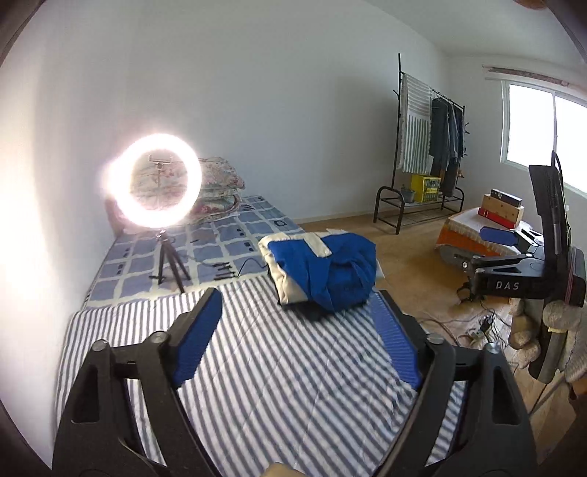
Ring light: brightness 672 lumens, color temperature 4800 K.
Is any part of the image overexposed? Yes, the glowing ring and the window are blown out to white.
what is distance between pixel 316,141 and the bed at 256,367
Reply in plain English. It comes to 173 cm.
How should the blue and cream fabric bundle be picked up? Pinch a thick fold of the fabric firmly and lift it slowly so it doesn't slip or unravel.
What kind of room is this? A bedroom with white walls
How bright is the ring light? The ring light's brightness is 672 lumens.
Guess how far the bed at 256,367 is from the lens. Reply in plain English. 43 cm or so.
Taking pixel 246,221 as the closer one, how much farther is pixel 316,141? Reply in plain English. The gap is 50 cm.
